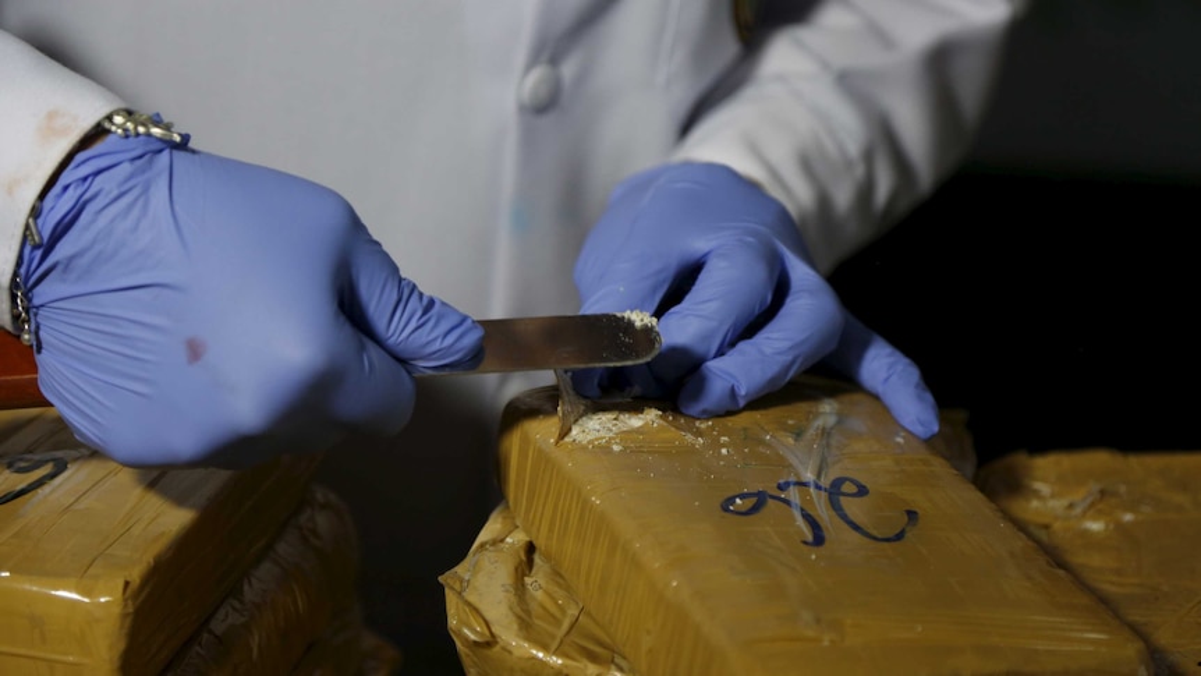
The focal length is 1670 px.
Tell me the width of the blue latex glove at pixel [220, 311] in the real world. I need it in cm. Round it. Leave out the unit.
9
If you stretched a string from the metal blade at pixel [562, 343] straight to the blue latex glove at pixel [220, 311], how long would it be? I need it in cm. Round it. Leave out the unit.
10
